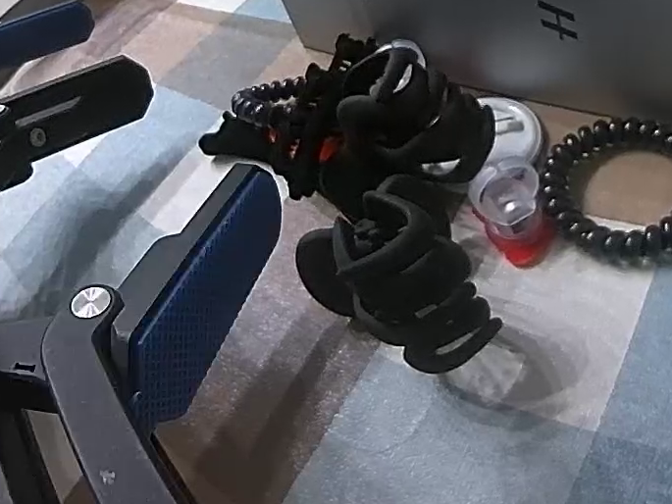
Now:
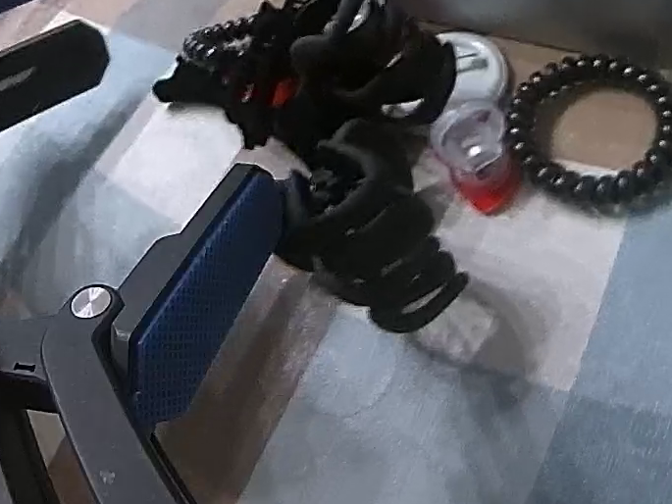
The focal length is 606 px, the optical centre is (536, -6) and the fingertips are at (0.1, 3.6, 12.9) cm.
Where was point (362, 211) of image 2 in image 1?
[401, 256]
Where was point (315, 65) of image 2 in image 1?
[360, 123]
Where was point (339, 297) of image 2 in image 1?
[377, 338]
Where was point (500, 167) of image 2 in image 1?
[535, 222]
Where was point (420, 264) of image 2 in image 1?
[455, 309]
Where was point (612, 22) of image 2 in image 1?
[644, 88]
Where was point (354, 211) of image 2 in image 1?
[394, 256]
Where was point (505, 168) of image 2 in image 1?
[539, 223]
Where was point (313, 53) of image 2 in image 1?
[358, 112]
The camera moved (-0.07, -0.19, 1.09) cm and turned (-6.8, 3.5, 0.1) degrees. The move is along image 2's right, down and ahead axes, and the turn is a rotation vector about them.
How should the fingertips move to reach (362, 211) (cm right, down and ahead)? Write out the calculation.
Same point in image 1: (401, 256)
Lens distortion: too large to triangulate
Depth: about 11.4 cm
Right of the camera: about -3.5 cm
Down from the camera: about 4.4 cm
Offset = (right, down, depth) - fingertips = (-3.5, 4.4, 11.4) - (0.1, 3.6, 12.9) = (-3.6, 0.8, -1.5) cm
Would the fingertips close on that exact spot? maybe
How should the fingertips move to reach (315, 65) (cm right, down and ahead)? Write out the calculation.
Same point in image 1: (360, 123)
Lens distortion: too large to triangulate
Depth: about 15.5 cm
Right of the camera: about -6.0 cm
Down from the camera: about 1.9 cm
Offset = (right, down, depth) - fingertips = (-6.0, 1.9, 15.5) - (0.1, 3.6, 12.9) = (-6.1, -1.7, 2.6) cm
Would the fingertips close on that exact spot? no
